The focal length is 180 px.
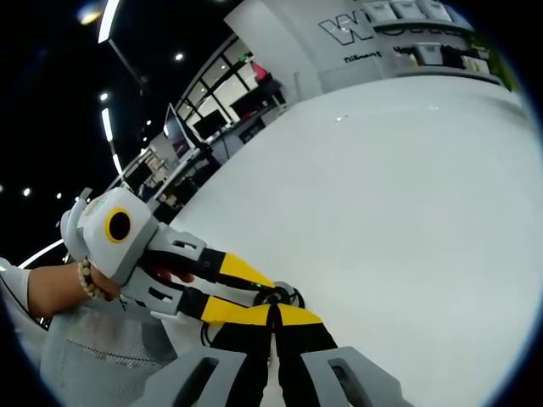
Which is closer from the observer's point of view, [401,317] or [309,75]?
[401,317]

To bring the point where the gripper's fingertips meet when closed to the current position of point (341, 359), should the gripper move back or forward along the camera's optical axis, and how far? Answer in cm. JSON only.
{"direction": "back", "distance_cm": 7.8}

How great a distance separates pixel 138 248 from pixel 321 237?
17.6 centimetres

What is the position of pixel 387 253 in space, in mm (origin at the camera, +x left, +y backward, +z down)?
(-95, -127, 31)

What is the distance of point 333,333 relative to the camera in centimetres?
10.6

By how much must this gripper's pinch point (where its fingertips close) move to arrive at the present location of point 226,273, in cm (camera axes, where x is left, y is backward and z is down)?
(4.1, -0.9, -1.6)

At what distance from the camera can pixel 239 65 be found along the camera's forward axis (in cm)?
241.1

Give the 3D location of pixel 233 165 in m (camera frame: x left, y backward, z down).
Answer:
(0.133, -0.573, -0.167)

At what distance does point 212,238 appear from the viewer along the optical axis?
29.7cm

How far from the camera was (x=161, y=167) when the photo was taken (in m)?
3.622

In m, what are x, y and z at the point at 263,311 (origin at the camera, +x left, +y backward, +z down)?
(0.006, -0.094, 0.055)

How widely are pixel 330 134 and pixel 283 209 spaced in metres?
0.234

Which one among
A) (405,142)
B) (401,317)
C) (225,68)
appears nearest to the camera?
(401,317)

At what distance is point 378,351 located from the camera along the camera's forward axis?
7.8cm

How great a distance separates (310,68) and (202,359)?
2.403 metres

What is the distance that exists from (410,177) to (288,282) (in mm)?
181

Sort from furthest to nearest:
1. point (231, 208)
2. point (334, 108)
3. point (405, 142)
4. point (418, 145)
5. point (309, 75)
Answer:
1. point (309, 75)
2. point (334, 108)
3. point (231, 208)
4. point (405, 142)
5. point (418, 145)

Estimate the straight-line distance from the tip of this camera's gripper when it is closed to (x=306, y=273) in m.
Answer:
0.043

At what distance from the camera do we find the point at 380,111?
32.5 cm

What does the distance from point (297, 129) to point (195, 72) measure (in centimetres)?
371.1

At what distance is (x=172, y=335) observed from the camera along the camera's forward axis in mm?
177

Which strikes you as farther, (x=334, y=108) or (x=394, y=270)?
(x=334, y=108)

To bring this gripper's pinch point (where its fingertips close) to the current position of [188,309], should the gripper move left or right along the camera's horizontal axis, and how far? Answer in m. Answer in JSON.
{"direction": "left", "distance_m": 0.067}

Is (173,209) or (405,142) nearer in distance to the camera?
(405,142)

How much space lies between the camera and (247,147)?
2.233ft

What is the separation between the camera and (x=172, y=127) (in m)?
0.629

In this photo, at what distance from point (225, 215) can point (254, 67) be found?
240.7 centimetres
